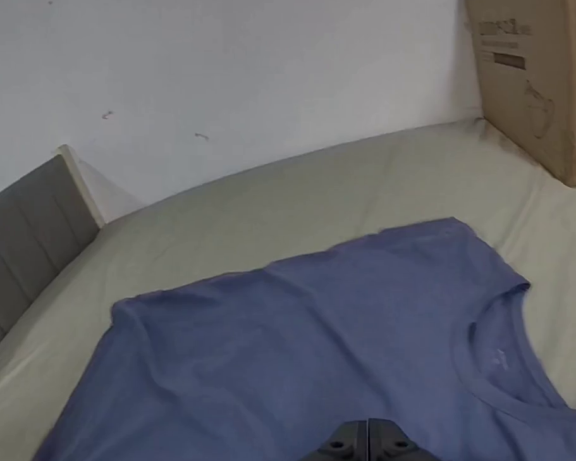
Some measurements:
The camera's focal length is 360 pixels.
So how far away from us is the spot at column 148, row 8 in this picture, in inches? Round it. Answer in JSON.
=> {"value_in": 41}
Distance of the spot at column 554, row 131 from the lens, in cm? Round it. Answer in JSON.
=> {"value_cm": 54}
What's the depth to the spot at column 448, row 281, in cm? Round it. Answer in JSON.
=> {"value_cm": 41}
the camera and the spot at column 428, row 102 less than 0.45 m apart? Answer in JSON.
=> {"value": false}
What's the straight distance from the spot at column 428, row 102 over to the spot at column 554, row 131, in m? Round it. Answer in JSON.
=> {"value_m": 0.56}
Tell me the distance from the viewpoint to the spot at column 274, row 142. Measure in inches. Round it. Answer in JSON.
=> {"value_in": 48}
